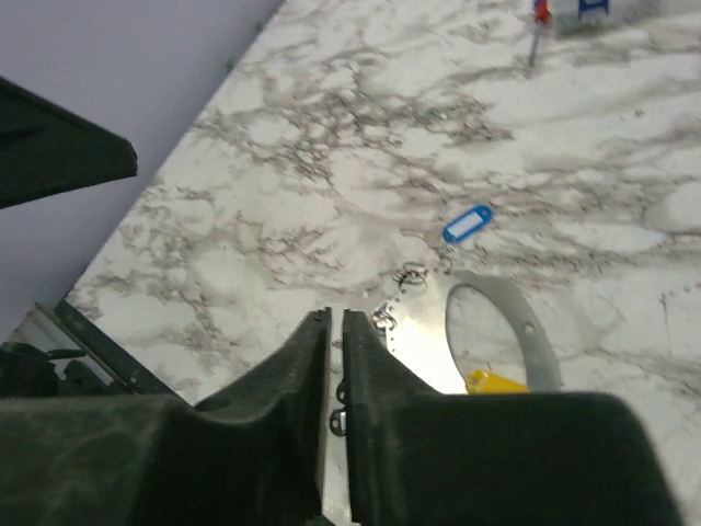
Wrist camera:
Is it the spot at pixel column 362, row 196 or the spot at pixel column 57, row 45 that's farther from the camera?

the spot at pixel column 57, row 45

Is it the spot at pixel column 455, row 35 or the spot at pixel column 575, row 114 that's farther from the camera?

the spot at pixel column 455, row 35

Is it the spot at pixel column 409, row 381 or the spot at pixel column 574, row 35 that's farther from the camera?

the spot at pixel column 574, row 35

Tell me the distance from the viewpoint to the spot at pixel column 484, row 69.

48.3 cm

